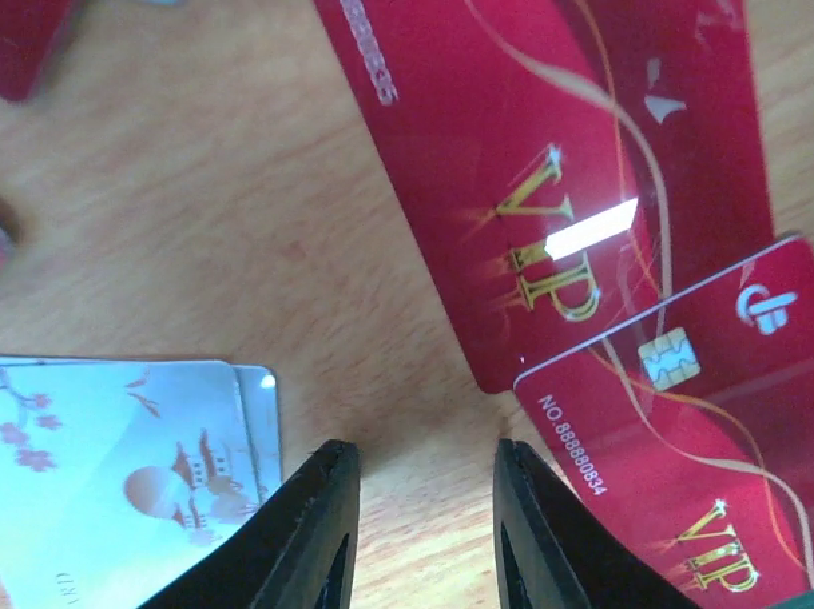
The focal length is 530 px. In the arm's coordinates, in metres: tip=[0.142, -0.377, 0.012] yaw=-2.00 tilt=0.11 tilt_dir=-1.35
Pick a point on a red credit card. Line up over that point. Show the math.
Red credit card: pixel (699, 428)
Going straight down, the gripper lands at: (425, 457)
Error right in the image: about 0.051 m
Error up in the image: about 0.006 m
Image right, in the arm's axes = (cos(yaw), sin(yaw)) = (cos(-2.00), sin(-2.00)) = (-0.416, -0.909)
Image up, in the arm's axes = (-sin(yaw), cos(yaw)) = (0.909, -0.416)
Move = error right * image right + error up * image up = 0.051 * (-0.416, -0.909) + 0.006 * (0.909, -0.416) = (-0.016, -0.049) m
Goal = tip + move = (0.142, -0.377) + (-0.016, -0.049) = (0.126, -0.426) m
Length of the move = sqrt((-0.016)^2 + (-0.049)^2) = 0.052 m
Already lined up (within 0.02 m)? 0.052 >= 0.02, so no
